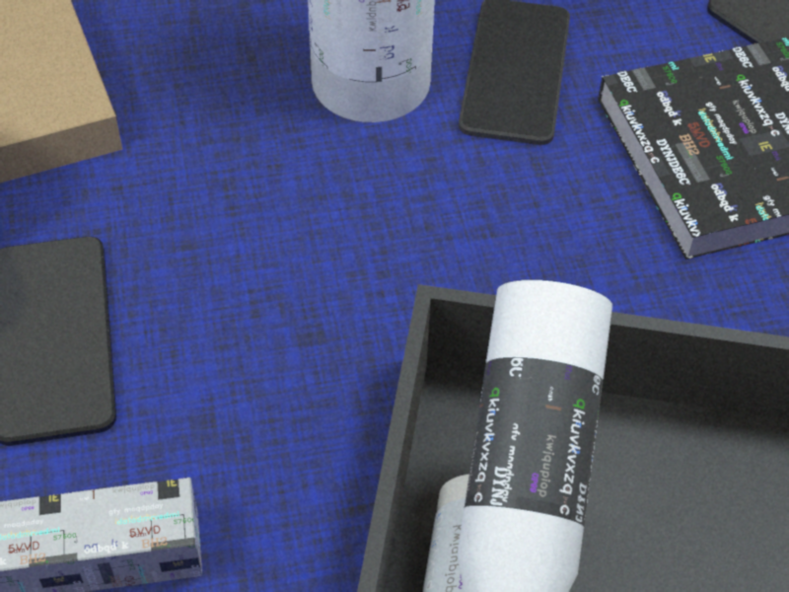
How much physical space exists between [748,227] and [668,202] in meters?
0.056

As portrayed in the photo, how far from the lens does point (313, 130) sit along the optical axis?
3.235 feet

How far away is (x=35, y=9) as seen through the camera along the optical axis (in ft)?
3.303

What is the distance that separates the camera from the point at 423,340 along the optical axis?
79.7 centimetres

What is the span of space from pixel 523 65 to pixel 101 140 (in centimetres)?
31.3

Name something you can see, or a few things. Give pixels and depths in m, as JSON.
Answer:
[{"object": "phone", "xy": [54, 341], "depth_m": 0.863}]

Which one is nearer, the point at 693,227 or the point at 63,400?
the point at 63,400

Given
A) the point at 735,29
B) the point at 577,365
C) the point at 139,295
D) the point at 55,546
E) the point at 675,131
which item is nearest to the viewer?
the point at 577,365

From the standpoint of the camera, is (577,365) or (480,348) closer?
(577,365)

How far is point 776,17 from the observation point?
105.4cm

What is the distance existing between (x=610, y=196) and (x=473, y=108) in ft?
0.396

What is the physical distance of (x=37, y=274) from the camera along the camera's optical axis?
89.4 cm

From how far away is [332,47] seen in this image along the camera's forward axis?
945mm

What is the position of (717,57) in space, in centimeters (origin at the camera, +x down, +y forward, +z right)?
(-17.4, 100.3, 23.6)

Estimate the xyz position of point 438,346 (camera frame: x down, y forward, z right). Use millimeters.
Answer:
(31, 843, 27)

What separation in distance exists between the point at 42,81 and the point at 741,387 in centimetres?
51.9

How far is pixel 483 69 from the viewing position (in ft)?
3.329

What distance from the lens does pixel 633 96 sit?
0.978m
